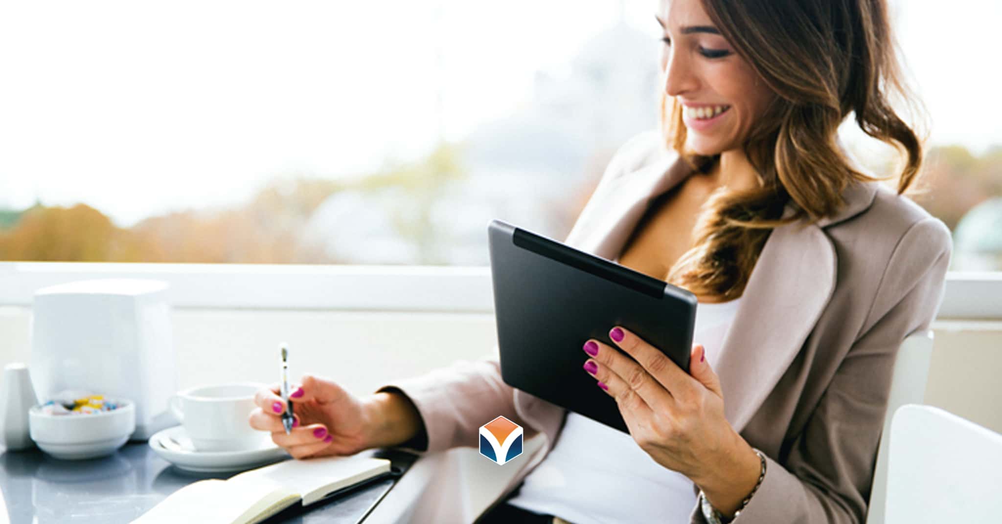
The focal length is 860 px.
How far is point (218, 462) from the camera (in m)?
1.065
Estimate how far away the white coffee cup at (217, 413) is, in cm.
107.0
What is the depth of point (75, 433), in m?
1.088
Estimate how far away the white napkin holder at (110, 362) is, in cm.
117.6
